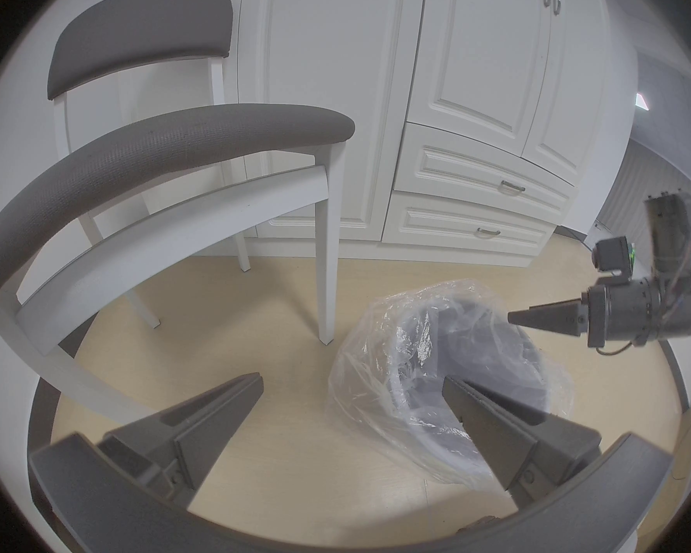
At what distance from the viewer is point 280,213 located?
0.185 m

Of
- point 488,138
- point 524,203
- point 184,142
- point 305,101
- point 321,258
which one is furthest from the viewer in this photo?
point 524,203

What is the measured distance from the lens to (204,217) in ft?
0.425

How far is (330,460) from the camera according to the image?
284 mm

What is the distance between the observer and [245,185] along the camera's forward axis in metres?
0.147

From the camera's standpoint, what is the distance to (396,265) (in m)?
0.702

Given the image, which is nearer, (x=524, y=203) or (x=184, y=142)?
(x=184, y=142)

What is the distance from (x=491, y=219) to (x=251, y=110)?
2.480ft

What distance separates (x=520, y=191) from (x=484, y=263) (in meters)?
0.335

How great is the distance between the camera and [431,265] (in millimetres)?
719

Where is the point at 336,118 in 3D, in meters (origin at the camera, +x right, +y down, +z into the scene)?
(-0.008, -0.139, 0.150)

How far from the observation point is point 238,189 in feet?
0.474

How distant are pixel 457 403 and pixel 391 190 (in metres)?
0.551

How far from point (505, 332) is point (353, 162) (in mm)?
492

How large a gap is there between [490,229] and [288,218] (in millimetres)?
697

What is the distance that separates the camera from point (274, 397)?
36.0 cm

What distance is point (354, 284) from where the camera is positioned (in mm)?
619

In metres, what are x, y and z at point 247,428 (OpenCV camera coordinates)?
(-0.192, 0.293, 0.308)

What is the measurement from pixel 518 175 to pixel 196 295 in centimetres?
106.3

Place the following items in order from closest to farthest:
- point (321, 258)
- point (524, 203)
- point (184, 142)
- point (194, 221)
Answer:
point (184, 142) → point (194, 221) → point (321, 258) → point (524, 203)

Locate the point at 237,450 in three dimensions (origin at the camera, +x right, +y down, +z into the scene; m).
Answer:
(-0.203, 0.323, 0.273)

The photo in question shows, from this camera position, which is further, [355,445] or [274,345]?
[274,345]

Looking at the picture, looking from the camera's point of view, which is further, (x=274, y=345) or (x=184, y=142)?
(x=274, y=345)
